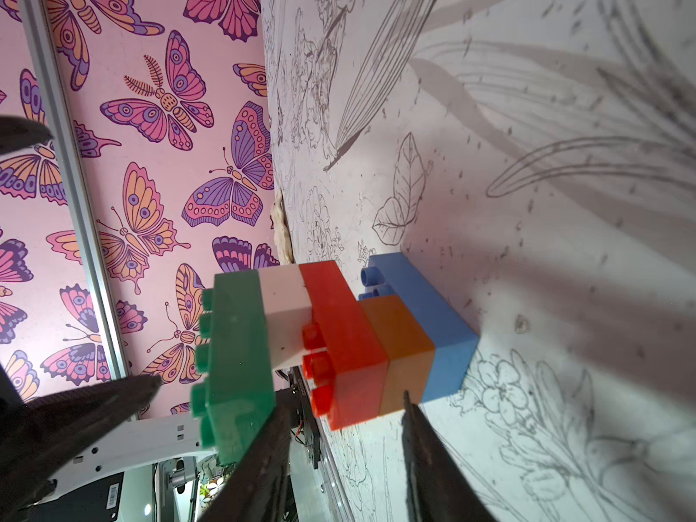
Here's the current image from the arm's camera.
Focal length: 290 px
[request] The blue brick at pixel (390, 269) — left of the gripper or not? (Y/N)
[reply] N
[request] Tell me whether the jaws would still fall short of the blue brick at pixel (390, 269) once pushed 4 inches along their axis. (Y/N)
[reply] N
